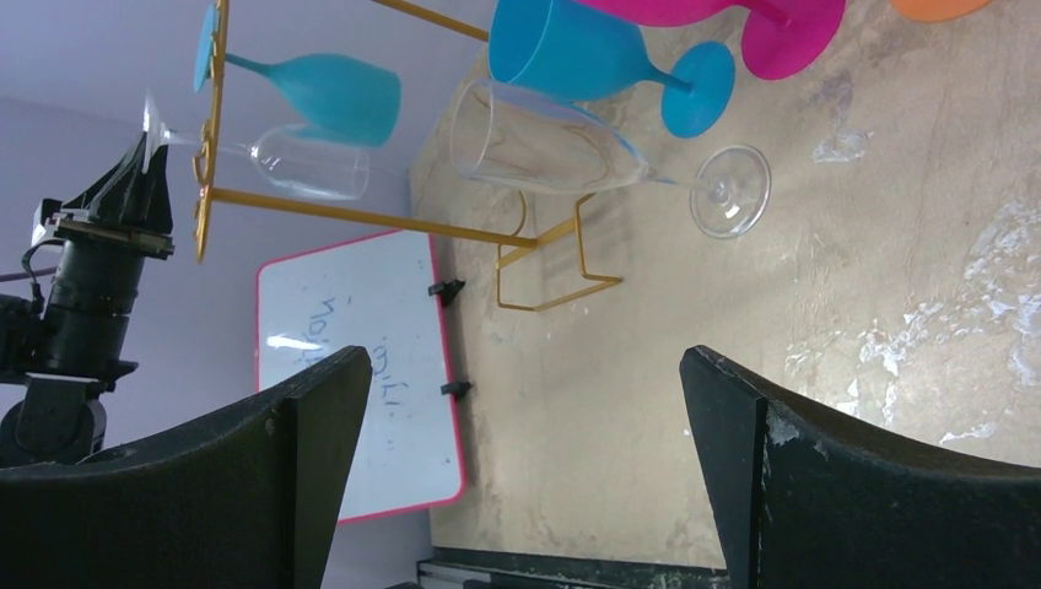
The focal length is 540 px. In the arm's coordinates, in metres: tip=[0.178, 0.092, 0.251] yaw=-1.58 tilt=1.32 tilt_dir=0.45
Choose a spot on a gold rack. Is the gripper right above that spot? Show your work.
Gold rack: pixel (522, 246)
Spot straight below the gripper: (935, 371)
Offset right in the picture ≈ -0.312 m
Offset up in the picture ≈ 0.129 m
Picture right, in the arm's axes = (cos(yaw), sin(yaw)) = (cos(-1.58), sin(-1.58)) = (-0.009, -1.000)
Picture up, in the arm's axes = (-sin(yaw), cos(yaw)) = (1.000, -0.009)
Move = offset right * picture right + offset up * picture up = -0.312 * (-0.009, -1.000) + 0.129 * (1.000, -0.009) = (0.132, 0.311) m
Target = tip + move = (0.178, 0.092) + (0.132, 0.311) = (0.310, 0.403) m
Distance to move = sqrt(0.132^2 + 0.311^2) = 0.338 m
Lined up (within 0.02 m)? 0.338 >= 0.02, so no
